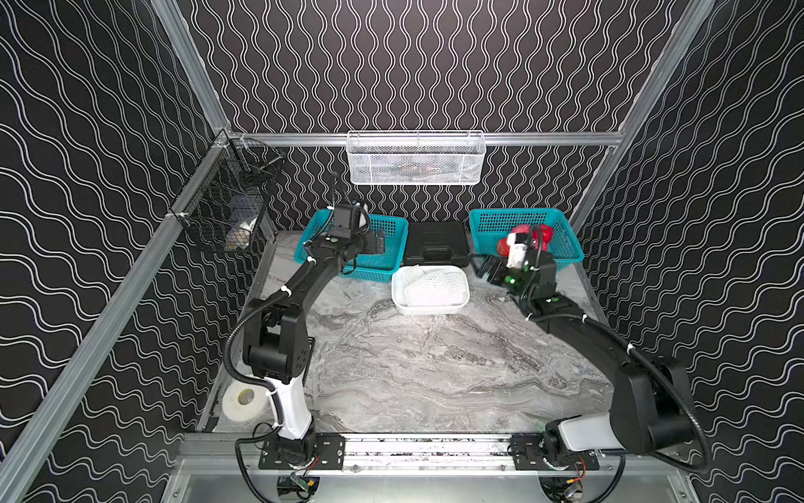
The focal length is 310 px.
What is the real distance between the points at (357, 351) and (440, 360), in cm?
24.5
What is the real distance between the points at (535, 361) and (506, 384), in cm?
11.9
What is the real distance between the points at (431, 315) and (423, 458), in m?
0.393
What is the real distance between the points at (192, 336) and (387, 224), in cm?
68.4
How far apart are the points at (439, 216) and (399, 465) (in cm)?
83.2
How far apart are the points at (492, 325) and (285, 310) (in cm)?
68.0
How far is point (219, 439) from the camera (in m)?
0.788
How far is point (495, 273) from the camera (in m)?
0.763
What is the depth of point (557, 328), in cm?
61.0
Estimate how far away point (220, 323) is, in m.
0.930
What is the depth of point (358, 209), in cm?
74.2
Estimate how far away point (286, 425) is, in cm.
61.4
